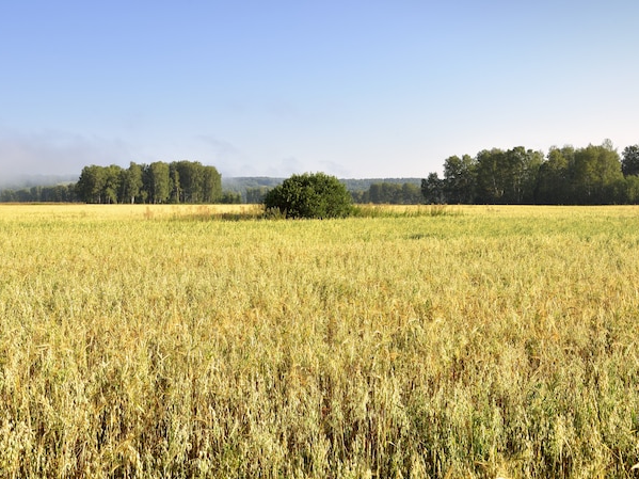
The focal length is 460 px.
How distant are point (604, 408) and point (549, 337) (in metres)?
1.69

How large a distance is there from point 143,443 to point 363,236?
13.9m

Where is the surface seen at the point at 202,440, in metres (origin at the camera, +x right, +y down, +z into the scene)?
(-0.69, 1.18, 2.71)

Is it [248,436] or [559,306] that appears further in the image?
[559,306]

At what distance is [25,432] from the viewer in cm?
269

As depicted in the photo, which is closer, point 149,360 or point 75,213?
point 149,360

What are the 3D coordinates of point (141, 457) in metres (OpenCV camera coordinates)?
(-0.99, 1.21, 2.56)

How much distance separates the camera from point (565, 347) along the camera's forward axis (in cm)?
407

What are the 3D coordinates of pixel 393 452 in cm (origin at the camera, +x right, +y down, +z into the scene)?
(42, 120, 260)

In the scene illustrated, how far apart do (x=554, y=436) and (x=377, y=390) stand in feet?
3.50

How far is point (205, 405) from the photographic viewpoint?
3040 millimetres

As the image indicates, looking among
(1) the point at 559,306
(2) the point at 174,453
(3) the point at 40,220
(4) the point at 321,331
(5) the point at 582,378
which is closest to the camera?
(2) the point at 174,453

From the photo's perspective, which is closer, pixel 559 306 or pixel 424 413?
pixel 424 413

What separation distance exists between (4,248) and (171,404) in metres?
11.2

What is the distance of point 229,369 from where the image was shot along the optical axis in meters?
3.63

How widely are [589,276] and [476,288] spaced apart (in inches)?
107

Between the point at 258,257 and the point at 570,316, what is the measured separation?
6.59 m

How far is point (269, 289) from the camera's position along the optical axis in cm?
642

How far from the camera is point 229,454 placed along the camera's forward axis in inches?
94.6

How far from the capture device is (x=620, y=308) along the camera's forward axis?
537 cm

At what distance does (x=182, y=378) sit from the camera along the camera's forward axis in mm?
3333

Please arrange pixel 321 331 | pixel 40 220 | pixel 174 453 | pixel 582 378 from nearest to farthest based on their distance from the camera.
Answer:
pixel 174 453
pixel 582 378
pixel 321 331
pixel 40 220

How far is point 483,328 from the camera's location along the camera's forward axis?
4803 mm
